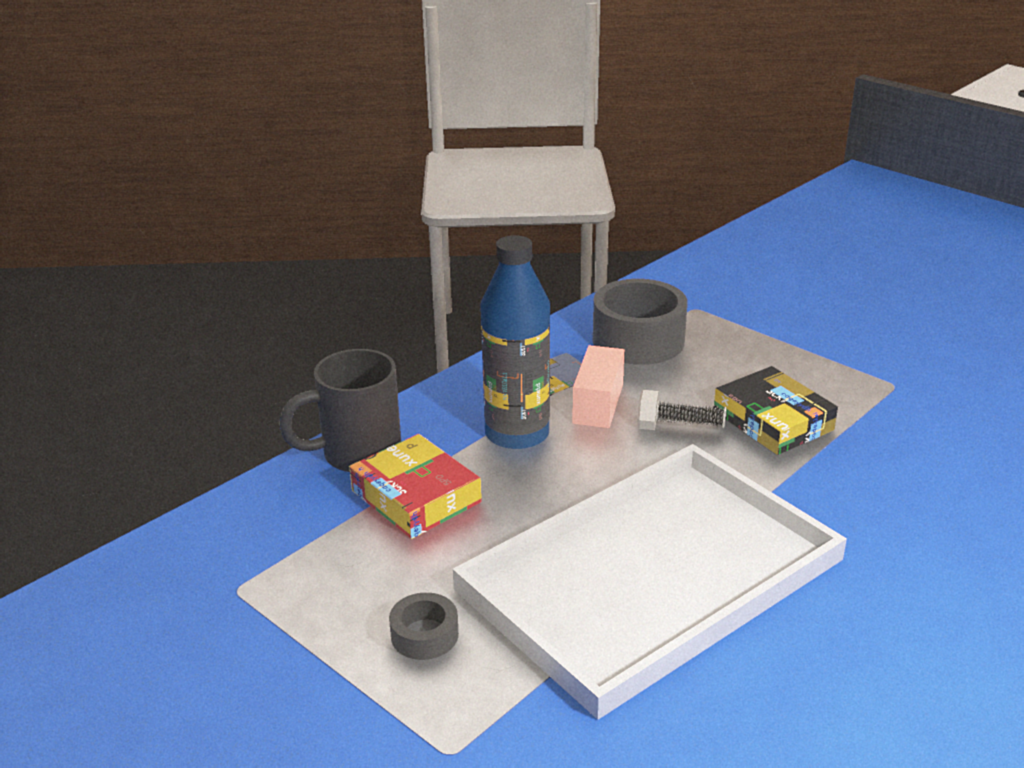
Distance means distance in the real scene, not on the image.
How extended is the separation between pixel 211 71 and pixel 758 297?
2308mm

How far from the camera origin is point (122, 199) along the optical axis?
3.37 meters

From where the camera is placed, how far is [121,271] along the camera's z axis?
11.300ft

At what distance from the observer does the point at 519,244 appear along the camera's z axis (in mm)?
974

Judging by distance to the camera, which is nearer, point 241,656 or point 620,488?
point 241,656

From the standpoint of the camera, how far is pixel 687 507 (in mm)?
972

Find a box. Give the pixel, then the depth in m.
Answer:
(776, 409), 1.050 m

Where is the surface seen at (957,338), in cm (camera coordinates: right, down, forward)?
(45.9, -4.7, 120.8)

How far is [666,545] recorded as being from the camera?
36.67 inches

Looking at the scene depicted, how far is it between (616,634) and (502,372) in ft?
0.87

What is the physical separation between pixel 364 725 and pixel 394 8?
2632 millimetres

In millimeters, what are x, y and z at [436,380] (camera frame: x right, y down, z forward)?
(-74, -3, 1155)

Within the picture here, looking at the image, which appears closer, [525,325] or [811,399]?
[525,325]

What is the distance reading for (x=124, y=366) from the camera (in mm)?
2985

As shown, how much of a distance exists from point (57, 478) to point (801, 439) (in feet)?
6.55

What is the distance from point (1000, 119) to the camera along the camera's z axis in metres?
1.46

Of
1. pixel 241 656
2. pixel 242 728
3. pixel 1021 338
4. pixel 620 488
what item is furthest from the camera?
pixel 1021 338

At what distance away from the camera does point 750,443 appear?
1.05 m
